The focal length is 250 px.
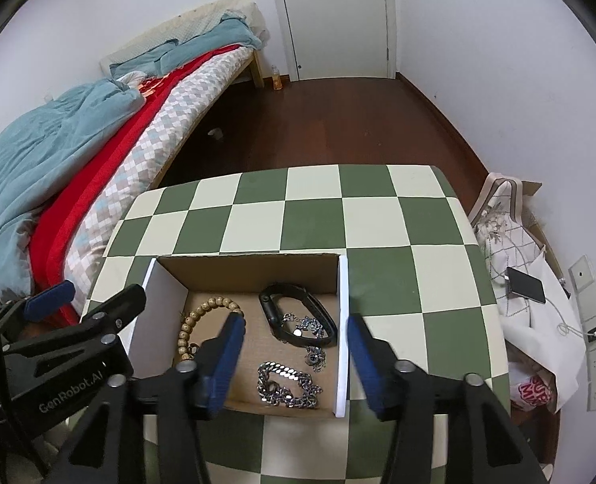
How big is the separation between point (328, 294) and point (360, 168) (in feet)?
0.684

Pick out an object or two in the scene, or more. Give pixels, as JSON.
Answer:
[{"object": "black band", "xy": [296, 314]}]

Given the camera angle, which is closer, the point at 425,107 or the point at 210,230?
the point at 210,230

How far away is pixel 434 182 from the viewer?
323 millimetres

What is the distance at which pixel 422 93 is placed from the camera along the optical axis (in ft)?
4.495

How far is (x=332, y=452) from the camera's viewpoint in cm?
15.5

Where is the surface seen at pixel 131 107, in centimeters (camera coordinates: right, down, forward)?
(-56.9, -47.8, 61.1)

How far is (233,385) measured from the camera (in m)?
0.201

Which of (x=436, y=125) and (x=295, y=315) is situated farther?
(x=436, y=125)

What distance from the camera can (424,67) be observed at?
1.207 metres

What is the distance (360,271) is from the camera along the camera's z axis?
0.258 metres

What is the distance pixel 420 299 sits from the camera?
0.750ft

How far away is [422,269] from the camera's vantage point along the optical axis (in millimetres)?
247

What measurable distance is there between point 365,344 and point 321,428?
14.9 centimetres

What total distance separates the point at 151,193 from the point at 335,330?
40.7 centimetres

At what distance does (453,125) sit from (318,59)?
4.255ft

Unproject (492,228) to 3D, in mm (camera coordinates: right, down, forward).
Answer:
(539, -46, 523)

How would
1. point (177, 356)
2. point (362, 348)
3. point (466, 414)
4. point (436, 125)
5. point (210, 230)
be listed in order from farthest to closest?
point (436, 125) → point (210, 230) → point (177, 356) → point (362, 348) → point (466, 414)
